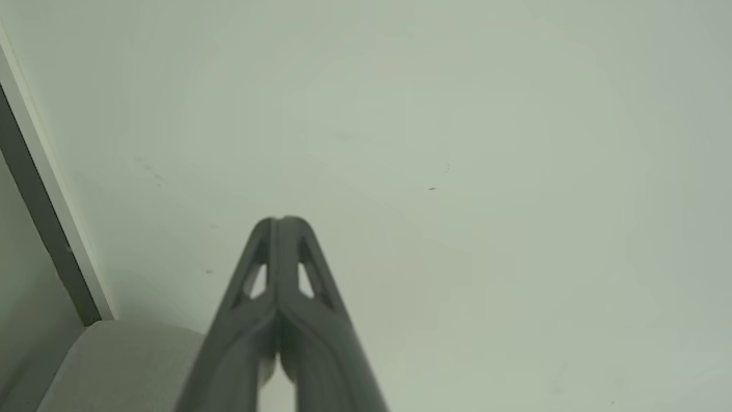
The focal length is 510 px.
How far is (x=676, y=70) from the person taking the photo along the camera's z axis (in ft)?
1.70

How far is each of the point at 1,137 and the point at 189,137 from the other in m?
0.25

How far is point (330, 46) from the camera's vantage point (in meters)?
0.58

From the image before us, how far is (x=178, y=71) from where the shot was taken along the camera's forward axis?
1.890 feet

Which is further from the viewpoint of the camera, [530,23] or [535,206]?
[535,206]

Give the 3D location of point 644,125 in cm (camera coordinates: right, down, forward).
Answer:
(27.1, -8.0, 54.5)

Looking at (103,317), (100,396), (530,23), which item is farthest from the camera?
(103,317)

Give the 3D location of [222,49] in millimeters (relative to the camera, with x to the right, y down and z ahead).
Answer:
(-166, -185, 572)

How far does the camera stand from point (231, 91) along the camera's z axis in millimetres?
600

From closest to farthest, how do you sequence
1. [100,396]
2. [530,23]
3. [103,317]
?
[530,23], [100,396], [103,317]

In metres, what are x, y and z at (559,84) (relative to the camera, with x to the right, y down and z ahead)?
(0.186, -0.119, 0.530)

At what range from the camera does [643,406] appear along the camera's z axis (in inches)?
30.90

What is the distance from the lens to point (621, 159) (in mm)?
564

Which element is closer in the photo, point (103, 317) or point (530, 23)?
point (530, 23)

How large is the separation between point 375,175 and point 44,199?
46.1 cm

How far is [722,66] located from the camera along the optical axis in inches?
20.41

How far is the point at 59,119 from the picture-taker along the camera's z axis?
1.914ft

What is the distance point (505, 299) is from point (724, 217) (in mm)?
246

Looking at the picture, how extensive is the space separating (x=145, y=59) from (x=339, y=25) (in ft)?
0.75

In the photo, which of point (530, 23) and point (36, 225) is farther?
point (36, 225)

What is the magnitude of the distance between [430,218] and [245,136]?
0.824 feet

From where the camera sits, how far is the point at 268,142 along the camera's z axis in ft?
2.10

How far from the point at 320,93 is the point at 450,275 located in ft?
0.92
